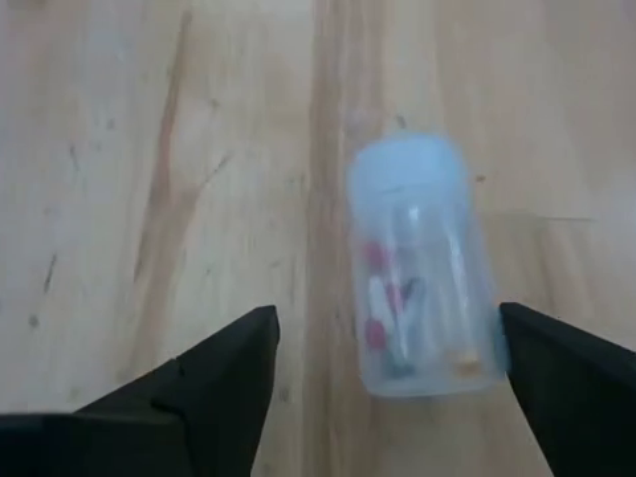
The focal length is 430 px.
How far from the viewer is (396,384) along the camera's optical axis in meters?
0.101

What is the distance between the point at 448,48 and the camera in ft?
0.529

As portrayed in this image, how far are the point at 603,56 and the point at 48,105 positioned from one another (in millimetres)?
204

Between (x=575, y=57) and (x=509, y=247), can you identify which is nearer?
(x=509, y=247)

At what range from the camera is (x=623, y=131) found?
0.493 ft

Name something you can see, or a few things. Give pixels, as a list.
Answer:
- small clear-white medicine bottle (418, 272)

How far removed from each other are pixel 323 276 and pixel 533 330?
6.0cm

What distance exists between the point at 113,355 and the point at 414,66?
13.6 centimetres

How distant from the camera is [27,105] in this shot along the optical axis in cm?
14.3

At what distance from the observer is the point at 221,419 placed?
0.235ft

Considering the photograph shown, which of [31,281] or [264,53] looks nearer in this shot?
[31,281]

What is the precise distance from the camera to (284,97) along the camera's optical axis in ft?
0.489

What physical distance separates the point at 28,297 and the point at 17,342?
1.2cm

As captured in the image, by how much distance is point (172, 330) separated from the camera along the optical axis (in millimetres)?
119

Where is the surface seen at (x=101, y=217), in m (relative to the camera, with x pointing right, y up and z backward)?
(-0.063, 0.006, -0.130)

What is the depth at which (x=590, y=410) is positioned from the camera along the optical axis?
2.70 inches

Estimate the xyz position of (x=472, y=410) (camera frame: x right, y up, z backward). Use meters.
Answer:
(0.042, -0.047, -0.114)
